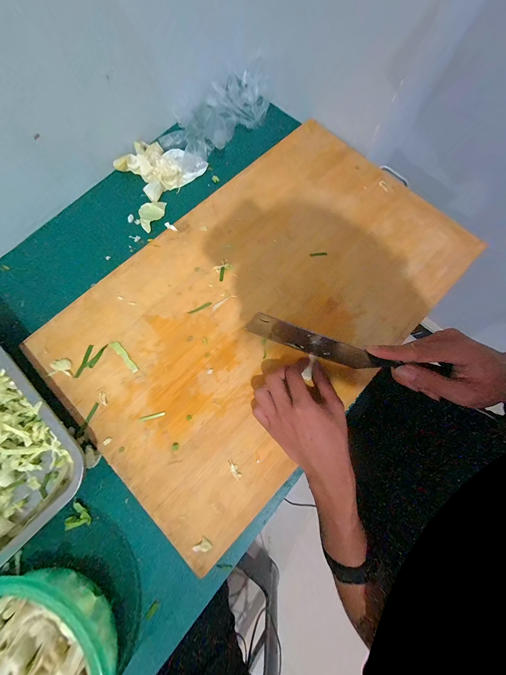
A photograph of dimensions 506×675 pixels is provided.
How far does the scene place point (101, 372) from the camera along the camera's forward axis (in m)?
0.324

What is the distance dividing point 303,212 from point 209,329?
266 mm

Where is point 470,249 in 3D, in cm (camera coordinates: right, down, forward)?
(36.9, -15.0, 37.7)

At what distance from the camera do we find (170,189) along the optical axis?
41.9 cm

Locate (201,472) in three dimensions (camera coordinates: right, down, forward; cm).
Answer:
(-7.0, 18.1, 29.8)

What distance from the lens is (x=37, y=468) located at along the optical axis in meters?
0.306

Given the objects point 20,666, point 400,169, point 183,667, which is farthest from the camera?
point 400,169

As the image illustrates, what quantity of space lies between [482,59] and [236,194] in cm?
44.1

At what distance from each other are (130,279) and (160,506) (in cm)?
33.0

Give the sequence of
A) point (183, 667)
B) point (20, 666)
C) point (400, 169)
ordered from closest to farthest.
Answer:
point (20, 666) → point (183, 667) → point (400, 169)

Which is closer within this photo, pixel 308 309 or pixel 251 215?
pixel 308 309

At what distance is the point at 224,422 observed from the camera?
31.4cm

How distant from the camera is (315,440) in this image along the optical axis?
25.8 cm

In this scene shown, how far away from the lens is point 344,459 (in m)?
0.262

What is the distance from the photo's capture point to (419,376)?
0.244m

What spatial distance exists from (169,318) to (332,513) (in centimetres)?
34.1

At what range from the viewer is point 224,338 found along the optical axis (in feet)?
1.114

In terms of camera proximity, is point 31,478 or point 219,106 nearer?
point 31,478

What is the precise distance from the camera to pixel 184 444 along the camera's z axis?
1.006ft

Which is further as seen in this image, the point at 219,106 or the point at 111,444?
the point at 219,106

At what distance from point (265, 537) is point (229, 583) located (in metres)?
0.209

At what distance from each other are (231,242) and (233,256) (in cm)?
2.7

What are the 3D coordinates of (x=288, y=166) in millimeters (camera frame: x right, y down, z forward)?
(68, -322, 418)
